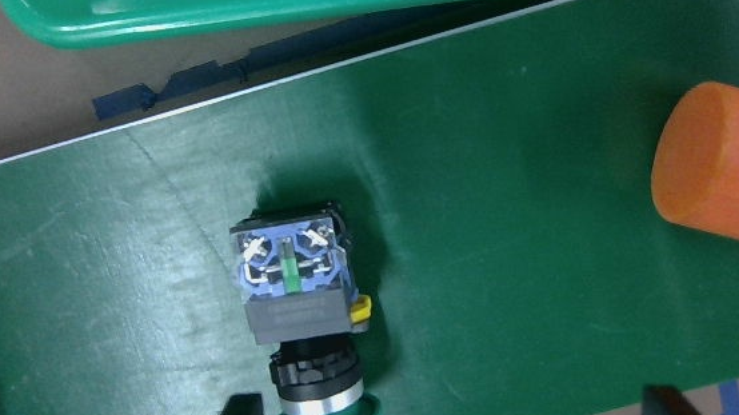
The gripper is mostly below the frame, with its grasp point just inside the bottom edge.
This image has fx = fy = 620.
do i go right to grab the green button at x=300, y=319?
No
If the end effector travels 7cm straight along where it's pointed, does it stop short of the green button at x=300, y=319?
No
